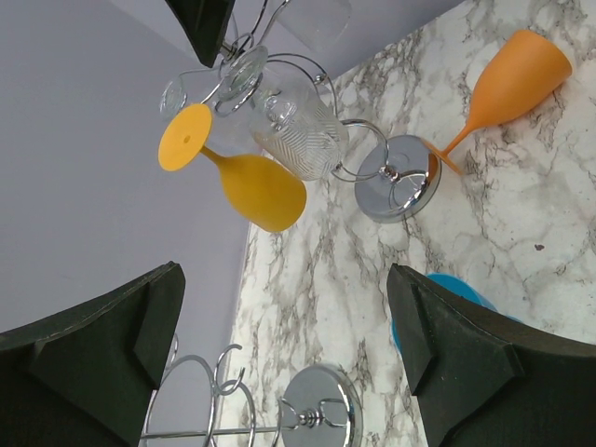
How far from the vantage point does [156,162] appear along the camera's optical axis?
0.727 m

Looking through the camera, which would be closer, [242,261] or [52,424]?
[52,424]

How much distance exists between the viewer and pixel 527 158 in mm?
453

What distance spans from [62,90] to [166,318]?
2.198 ft

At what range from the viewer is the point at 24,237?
550 mm

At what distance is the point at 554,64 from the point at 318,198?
41.6 centimetres

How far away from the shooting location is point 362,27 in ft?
2.325

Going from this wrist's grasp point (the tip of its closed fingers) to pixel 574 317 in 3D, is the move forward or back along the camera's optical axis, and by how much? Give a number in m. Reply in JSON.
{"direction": "forward", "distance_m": 0.219}

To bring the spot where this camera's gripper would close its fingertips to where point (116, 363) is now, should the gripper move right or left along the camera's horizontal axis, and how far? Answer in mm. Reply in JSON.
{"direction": "left", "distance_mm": 43}

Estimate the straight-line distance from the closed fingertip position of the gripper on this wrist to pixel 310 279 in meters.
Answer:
0.510

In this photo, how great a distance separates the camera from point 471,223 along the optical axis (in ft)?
1.566

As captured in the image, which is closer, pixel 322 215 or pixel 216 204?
pixel 322 215

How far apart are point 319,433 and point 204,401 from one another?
298mm

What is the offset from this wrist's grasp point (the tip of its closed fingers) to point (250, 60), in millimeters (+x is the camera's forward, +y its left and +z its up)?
(155, 35, 159)

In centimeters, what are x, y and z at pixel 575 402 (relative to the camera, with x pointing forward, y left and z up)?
(5.4, -4.1, -2.6)

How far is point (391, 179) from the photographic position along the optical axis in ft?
1.830

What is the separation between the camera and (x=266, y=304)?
2.346 ft

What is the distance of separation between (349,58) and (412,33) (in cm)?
14.3

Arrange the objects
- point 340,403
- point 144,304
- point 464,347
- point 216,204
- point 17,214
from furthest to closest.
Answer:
point 216,204, point 17,214, point 340,403, point 144,304, point 464,347

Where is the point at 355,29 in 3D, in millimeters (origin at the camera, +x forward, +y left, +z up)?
(713, -107, 391)

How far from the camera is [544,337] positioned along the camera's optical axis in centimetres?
7.7

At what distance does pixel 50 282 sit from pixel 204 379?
1.082ft

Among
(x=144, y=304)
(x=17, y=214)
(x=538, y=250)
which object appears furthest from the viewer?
(x=17, y=214)

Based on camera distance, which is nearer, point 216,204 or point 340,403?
point 340,403

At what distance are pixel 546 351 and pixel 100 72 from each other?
80.9 centimetres

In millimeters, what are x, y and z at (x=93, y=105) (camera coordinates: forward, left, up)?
(659, 378, 223)

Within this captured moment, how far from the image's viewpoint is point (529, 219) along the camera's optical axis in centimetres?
42.9
